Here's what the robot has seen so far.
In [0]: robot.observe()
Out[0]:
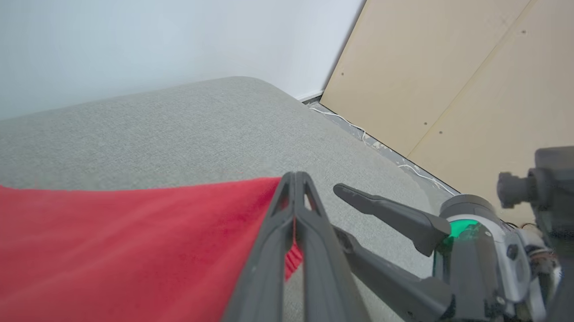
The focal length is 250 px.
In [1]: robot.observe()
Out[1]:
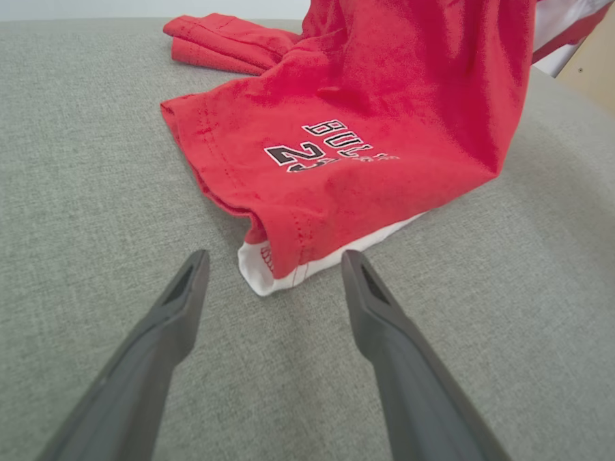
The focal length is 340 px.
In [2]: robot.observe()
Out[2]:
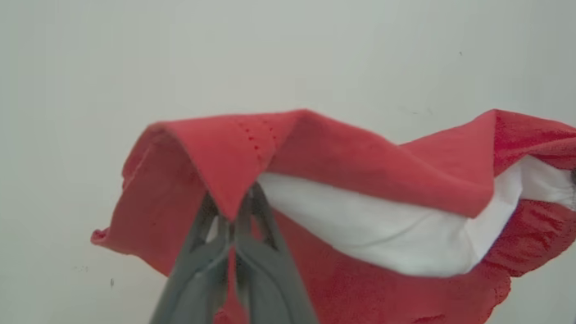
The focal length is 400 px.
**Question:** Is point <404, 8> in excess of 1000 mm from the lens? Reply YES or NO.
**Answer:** NO.

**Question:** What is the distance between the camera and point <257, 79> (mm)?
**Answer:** 387

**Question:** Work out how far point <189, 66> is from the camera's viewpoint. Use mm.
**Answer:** 346

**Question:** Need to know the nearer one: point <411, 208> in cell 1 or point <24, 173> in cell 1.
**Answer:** point <24, 173> in cell 1

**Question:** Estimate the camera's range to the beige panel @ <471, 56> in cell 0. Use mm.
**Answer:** 873

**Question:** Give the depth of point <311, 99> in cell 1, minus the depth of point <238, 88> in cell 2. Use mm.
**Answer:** -164

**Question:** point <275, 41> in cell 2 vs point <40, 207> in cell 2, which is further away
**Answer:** point <275, 41> in cell 2

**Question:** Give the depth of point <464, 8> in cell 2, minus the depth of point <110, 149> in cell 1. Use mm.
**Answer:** 387

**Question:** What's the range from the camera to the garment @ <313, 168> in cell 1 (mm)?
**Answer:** 157

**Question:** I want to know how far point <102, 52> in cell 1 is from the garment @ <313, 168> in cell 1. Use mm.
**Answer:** 166

